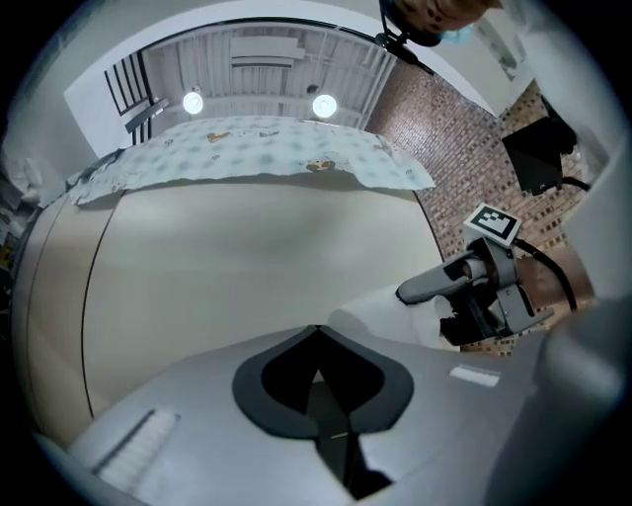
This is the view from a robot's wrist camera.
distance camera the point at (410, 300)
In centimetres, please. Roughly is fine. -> about 14cm
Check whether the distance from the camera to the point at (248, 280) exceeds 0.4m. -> no
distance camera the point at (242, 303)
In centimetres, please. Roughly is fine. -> about 20cm
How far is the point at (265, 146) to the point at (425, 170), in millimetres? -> about 485mm
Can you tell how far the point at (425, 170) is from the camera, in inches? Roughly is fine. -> about 15in
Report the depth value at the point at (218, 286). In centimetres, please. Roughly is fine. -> about 20cm
